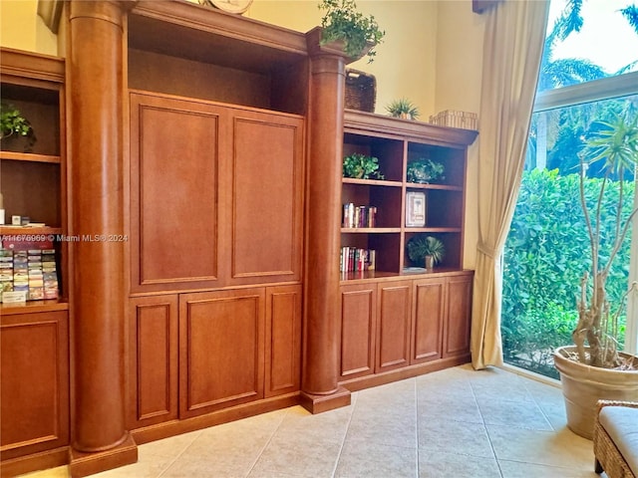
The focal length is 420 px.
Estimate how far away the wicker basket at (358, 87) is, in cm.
338.7
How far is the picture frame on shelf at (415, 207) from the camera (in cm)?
390.6
